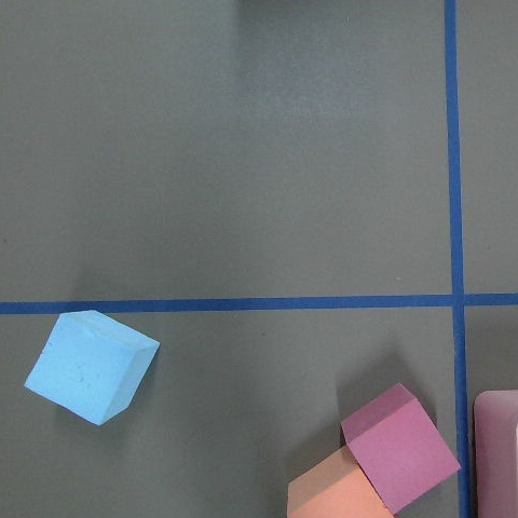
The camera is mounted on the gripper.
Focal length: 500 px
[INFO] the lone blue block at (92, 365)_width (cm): 8
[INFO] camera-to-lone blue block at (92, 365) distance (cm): 36
